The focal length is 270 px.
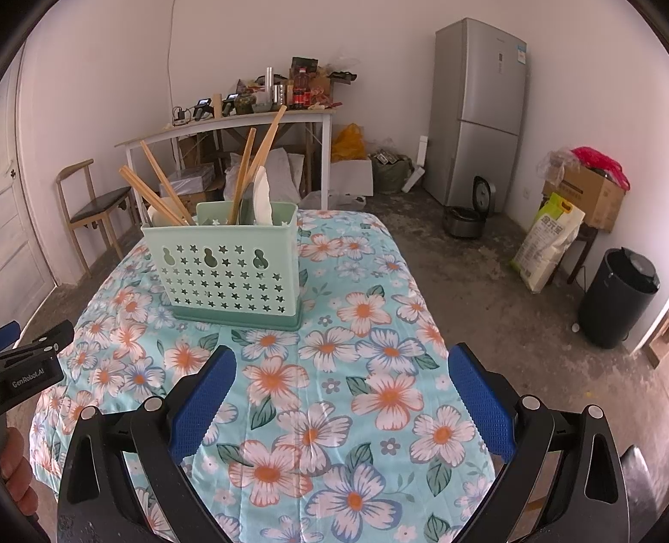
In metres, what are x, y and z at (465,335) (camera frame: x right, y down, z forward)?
(0.513, 0.250, 0.924)

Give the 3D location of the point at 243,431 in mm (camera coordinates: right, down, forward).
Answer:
(-85, 145, 199)

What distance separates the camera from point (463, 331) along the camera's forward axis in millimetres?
940

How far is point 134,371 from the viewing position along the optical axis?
0.230 m

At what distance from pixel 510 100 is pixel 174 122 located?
2.400m

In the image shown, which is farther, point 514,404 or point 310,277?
point 310,277

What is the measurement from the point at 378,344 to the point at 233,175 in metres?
1.458

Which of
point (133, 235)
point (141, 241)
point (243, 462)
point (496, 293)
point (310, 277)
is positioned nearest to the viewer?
point (243, 462)

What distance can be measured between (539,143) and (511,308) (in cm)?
138.4

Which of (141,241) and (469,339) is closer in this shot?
(141,241)

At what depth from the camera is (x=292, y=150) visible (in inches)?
67.86

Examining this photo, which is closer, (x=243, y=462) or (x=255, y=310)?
(x=243, y=462)

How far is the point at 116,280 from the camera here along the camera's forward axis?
36.4 centimetres

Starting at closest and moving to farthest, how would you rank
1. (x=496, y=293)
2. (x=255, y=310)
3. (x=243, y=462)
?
(x=243, y=462), (x=255, y=310), (x=496, y=293)

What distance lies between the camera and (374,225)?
0.519m

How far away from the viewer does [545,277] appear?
3.432 feet

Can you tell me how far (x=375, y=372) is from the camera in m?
0.257

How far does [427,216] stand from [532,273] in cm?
89.2

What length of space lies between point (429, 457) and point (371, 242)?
354 millimetres

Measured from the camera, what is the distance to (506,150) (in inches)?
62.28

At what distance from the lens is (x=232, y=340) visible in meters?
0.289

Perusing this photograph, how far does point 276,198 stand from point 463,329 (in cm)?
132.5

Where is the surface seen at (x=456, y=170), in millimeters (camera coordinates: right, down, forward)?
(895, -752, 1708)
